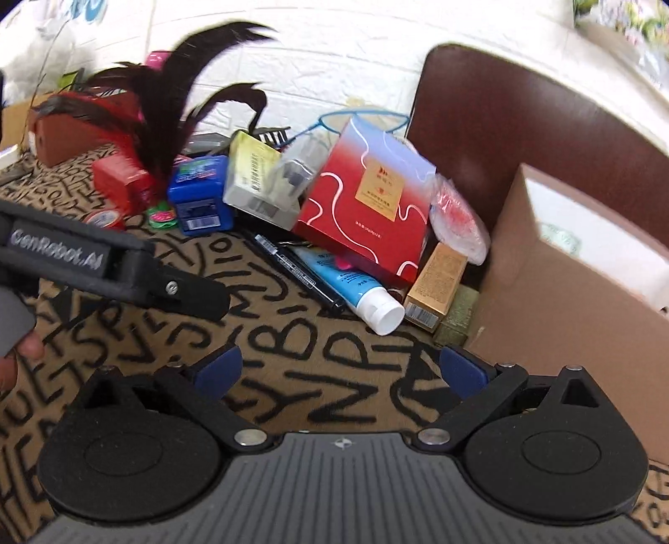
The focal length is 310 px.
1. the depth at the cardboard box near (564, 268) in centimeters?
13.0 centimetres
2. What's the distance to pixel (94, 183) from the camera position in centimeters?
30.1 centimetres
